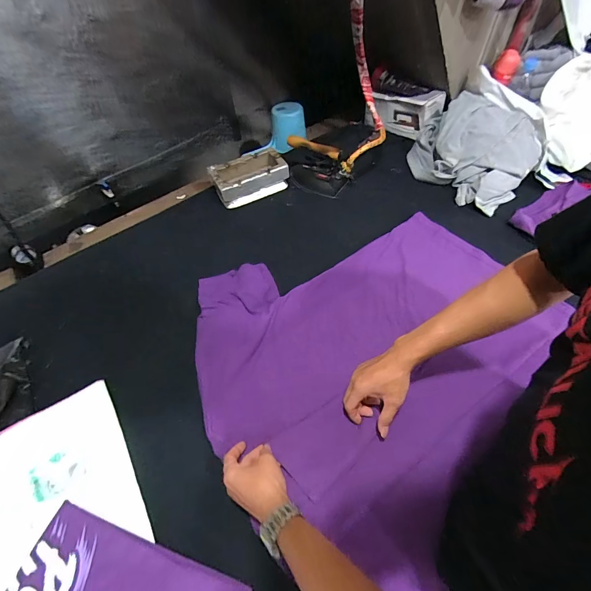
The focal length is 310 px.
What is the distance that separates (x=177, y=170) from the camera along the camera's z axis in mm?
1286

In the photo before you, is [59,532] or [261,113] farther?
[261,113]

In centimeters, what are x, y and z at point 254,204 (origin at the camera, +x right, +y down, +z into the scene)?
(-12.5, -27.9, 96.0)

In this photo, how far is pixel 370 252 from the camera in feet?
2.52

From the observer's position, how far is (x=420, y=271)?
729 millimetres

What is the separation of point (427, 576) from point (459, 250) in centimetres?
61.3

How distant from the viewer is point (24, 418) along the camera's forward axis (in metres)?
0.58

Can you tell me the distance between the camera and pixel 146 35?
997mm

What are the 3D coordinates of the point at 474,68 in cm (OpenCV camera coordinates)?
(55.0, -69.4, 96.5)

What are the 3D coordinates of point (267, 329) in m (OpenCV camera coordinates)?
(-0.060, 0.074, 0.682)

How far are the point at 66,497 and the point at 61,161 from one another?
1.02 metres

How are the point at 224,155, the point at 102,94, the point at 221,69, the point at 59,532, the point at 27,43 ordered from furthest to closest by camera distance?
the point at 224,155
the point at 221,69
the point at 102,94
the point at 27,43
the point at 59,532

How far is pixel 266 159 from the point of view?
0.97 m

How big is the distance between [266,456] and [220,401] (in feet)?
0.54

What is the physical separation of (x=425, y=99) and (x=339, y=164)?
34.4cm

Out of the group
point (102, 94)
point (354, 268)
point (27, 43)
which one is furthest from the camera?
point (102, 94)

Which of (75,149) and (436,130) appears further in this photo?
(75,149)

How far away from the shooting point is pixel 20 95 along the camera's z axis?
880mm

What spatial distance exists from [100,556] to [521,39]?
1565mm

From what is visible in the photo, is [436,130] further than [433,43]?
No

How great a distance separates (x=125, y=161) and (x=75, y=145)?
6.26 inches

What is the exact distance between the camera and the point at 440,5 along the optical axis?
2.314 feet

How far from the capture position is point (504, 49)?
949mm
